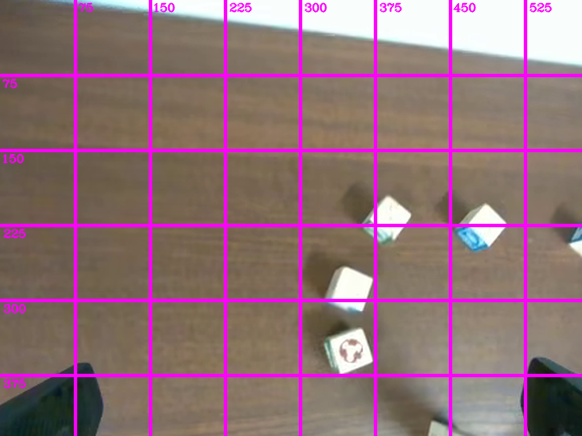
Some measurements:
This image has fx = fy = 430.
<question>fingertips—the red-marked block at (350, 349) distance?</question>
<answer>Approximately 0.281 m.</answer>
